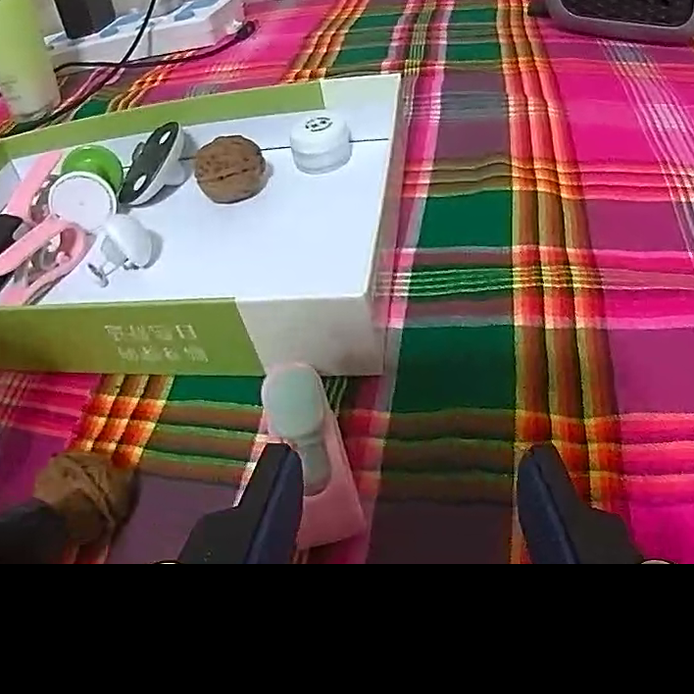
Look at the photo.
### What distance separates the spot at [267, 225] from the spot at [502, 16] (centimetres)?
28.9 centimeters.

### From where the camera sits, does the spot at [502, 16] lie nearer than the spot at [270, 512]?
Nope.

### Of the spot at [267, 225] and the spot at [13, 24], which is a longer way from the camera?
The spot at [13, 24].

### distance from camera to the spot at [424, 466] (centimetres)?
15.8 centimeters.

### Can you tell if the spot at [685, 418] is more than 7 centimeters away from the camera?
Yep.

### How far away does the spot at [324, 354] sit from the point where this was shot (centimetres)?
17.8 centimeters.

